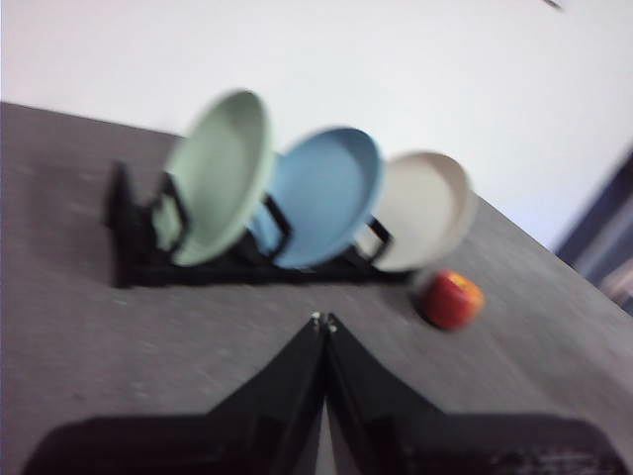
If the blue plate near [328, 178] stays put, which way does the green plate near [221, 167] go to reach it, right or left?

right

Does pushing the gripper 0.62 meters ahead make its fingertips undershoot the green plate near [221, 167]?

No.

